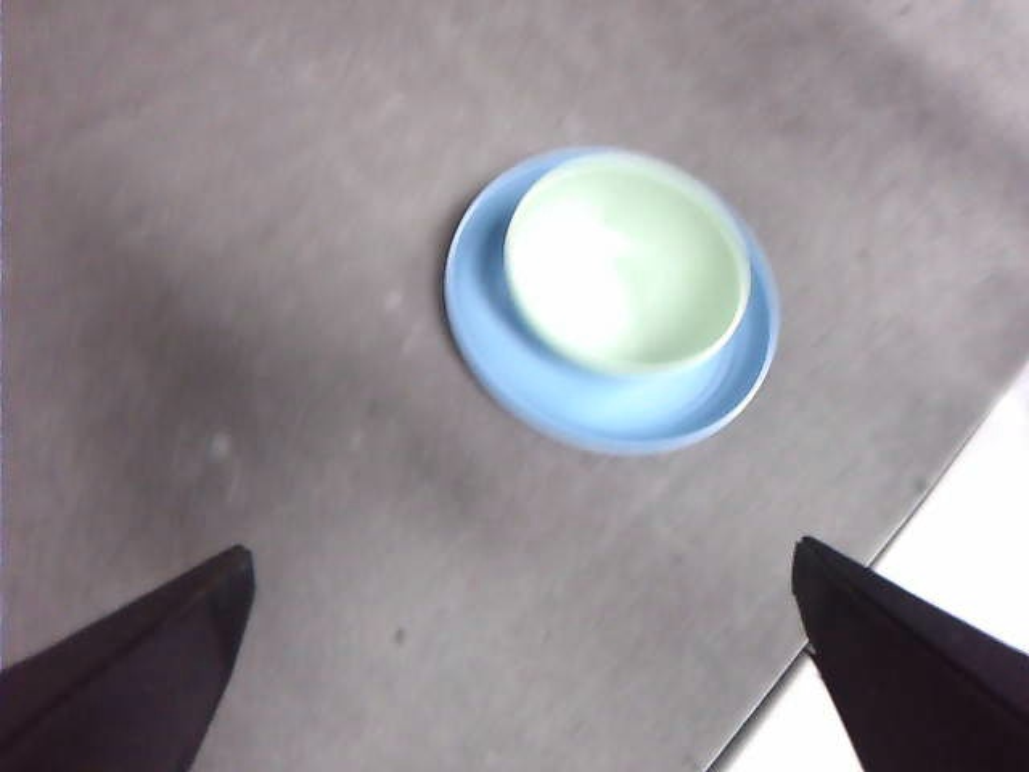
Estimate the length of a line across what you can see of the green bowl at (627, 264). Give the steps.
Physical span ≈ 14.2 cm
Edge pixels: (505, 262), (748, 262)
Span in pixels = 748 - 505 = 243 px
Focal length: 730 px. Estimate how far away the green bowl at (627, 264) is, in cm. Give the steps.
Distance = focal length · physical span / span in pixels = 730 · 14.2 / 243 = 42.7 cm
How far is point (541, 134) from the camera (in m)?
0.502
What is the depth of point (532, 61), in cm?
52.4
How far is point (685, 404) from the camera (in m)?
0.435
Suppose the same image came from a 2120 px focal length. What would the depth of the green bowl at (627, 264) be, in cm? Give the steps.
Distance = focal length · physical span / span in pixels = 2120 · 14.2 / 243 = 123.9 cm
